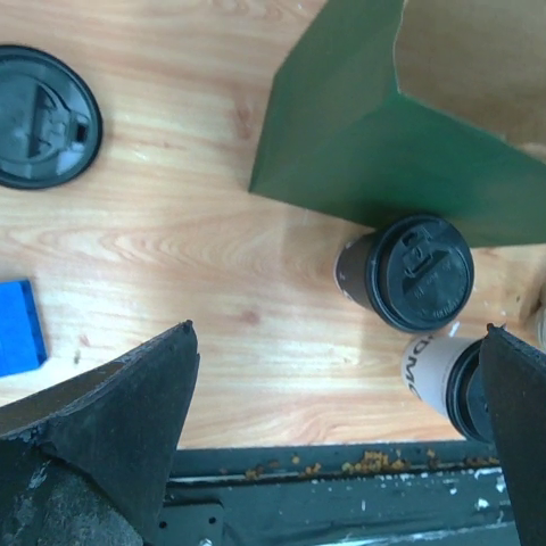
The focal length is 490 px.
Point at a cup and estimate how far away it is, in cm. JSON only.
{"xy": [406, 266], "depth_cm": 35.6}
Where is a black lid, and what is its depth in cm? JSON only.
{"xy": [21, 122], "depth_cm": 33.1}
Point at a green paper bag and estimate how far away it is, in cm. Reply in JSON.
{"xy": [423, 84], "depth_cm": 39.3}
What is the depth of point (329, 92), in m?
0.256
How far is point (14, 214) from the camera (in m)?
0.361
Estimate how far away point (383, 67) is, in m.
0.192
